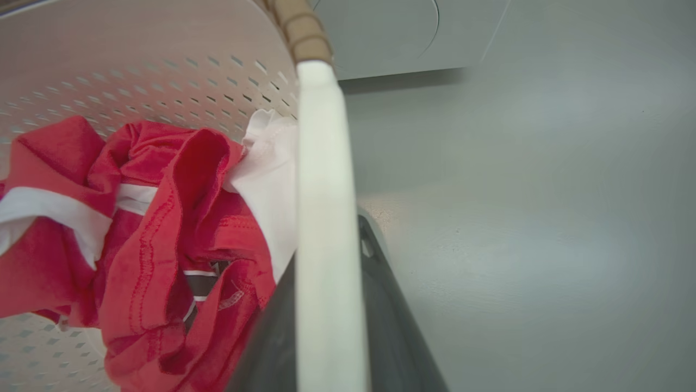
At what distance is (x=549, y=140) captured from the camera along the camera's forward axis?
0.743 ft
